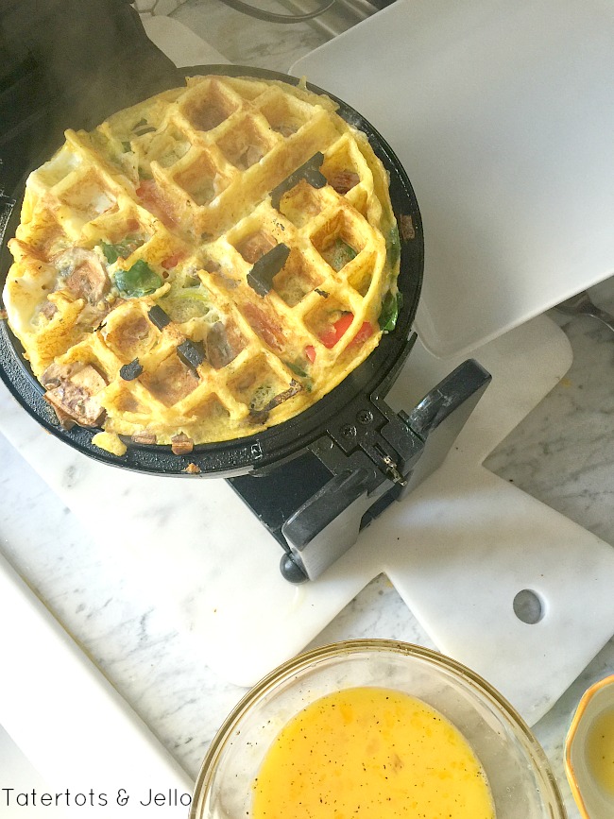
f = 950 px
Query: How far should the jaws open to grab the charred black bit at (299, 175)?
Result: From the image, the width of the charred black bit at (299, 175) is estimated at 1.0 cm.
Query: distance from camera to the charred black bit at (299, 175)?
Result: The depth of the charred black bit at (299, 175) is 42.7 cm.
